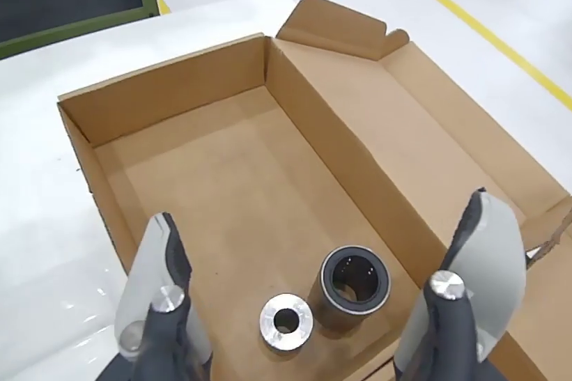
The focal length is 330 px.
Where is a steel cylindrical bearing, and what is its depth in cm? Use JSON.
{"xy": [351, 286], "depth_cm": 27.3}
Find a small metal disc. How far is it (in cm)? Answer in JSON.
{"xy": [286, 317], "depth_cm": 24.6}
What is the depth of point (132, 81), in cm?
31.1
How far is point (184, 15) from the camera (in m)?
0.458
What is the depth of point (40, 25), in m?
0.688
